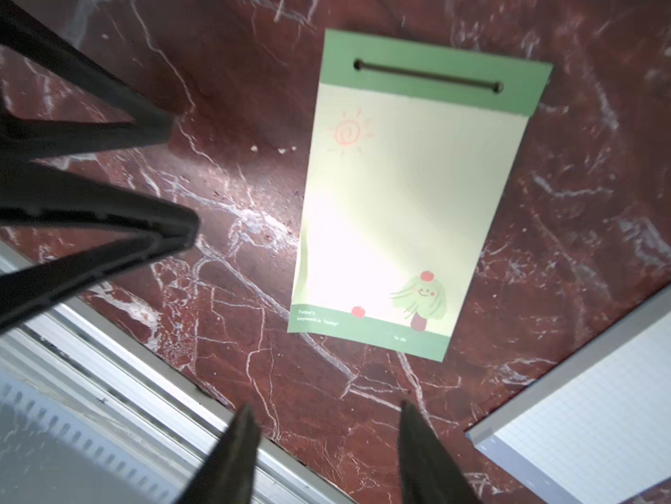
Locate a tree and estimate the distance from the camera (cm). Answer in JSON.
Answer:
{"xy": [422, 300], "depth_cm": 17.6}

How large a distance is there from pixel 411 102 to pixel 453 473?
126mm

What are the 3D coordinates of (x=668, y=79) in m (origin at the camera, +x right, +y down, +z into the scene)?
(0.143, -0.069, 0.138)

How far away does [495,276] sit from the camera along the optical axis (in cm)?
18.1

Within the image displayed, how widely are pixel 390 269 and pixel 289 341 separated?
0.281ft

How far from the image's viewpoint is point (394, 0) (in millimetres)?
138

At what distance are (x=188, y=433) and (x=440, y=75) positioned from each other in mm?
286

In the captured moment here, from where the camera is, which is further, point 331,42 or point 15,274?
point 331,42

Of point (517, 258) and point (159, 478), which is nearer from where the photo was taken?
point (517, 258)

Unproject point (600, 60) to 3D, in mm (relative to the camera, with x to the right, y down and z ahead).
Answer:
(115, -78, 138)

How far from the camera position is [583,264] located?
17.3cm

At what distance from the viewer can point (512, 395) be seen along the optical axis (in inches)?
8.22

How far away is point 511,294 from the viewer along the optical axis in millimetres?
184

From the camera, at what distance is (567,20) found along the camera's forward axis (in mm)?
134

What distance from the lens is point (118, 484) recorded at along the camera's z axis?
28.4 cm

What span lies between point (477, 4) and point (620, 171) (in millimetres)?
100

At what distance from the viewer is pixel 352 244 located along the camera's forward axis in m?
0.169

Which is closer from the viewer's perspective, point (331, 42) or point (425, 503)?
point (425, 503)
